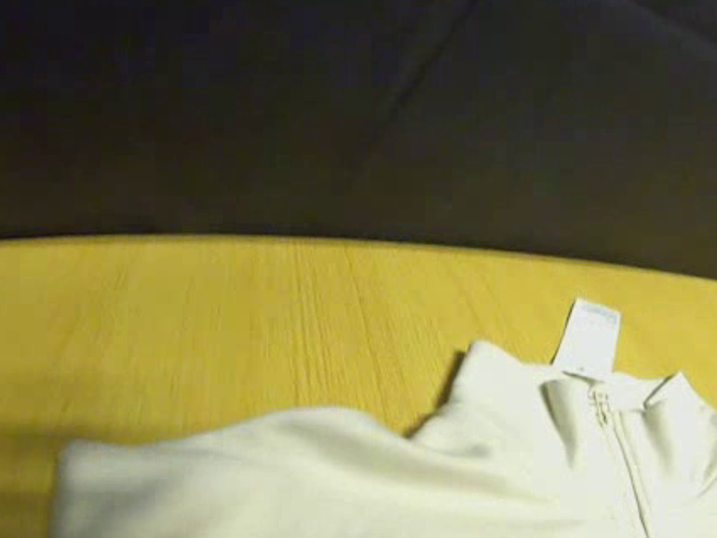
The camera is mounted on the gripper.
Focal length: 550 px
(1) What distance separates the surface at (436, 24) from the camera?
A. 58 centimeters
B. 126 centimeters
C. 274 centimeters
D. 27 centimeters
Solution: D
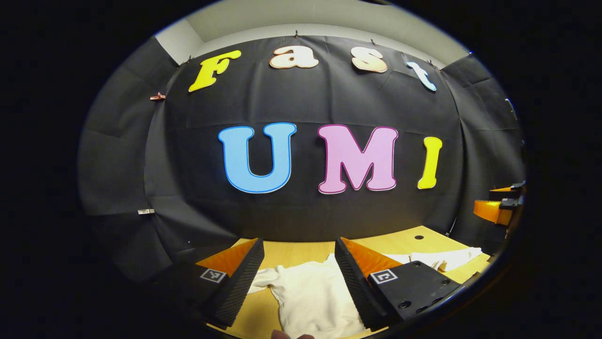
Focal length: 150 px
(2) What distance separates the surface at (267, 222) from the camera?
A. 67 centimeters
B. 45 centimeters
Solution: A
